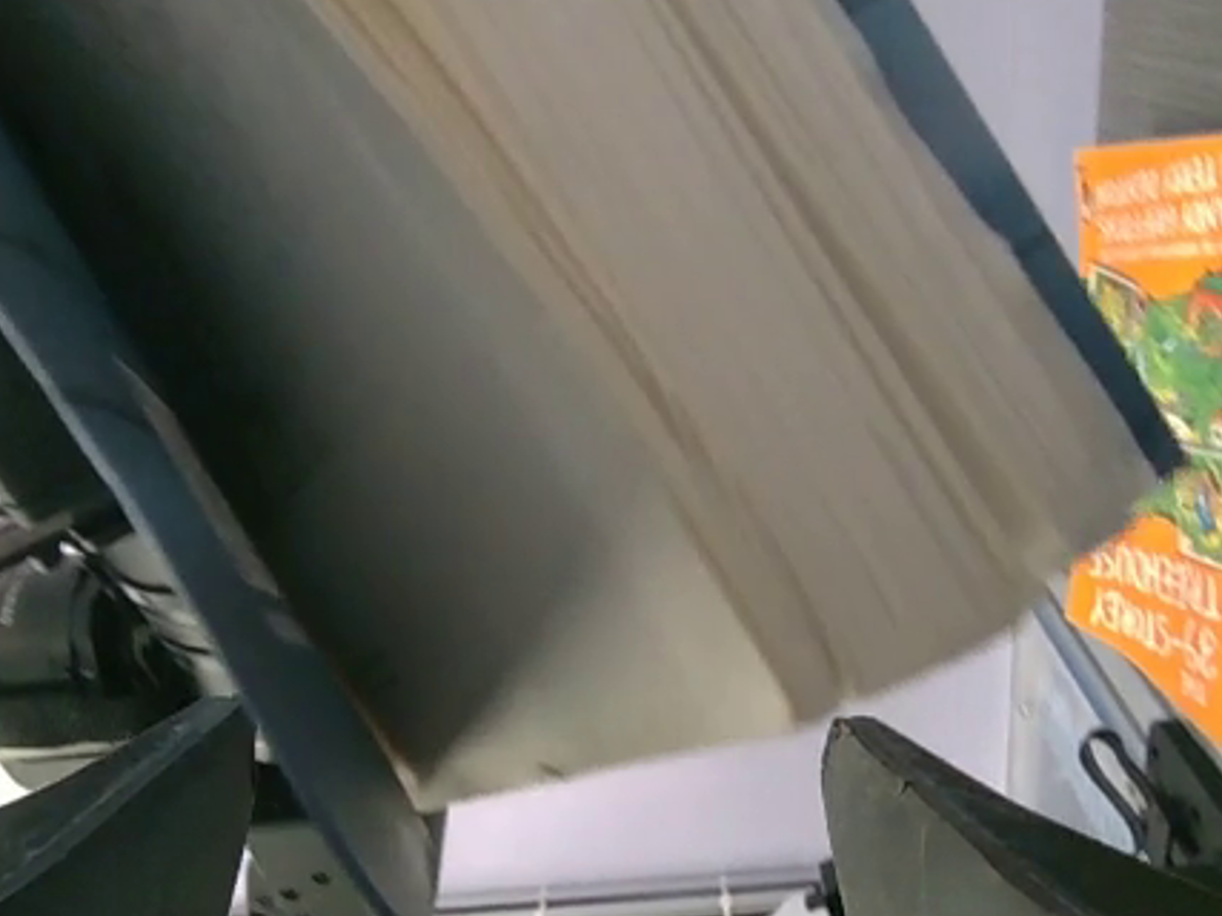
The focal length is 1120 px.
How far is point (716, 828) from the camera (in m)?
0.767
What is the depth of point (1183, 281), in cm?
36.7
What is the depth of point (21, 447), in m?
0.186
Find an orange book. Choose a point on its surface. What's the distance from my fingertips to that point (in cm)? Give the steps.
Where the fingertips would meet: at (535, 732), depth ≈ 14.9 cm
Orange book: at (1203, 227), depth ≈ 34.9 cm
Forward = object depth - fingertip depth = 34.9 - 14.9 = 20.0 cm
Right of the fingertips ≈ 20.6 cm
Down from the fingertips ≈ -13.4 cm
Distance = sqrt(forward^2 + right^2 + down^2) = sqrt(20.0^2 + 20.6^2 + (-13.4)^2) = 31.7 cm
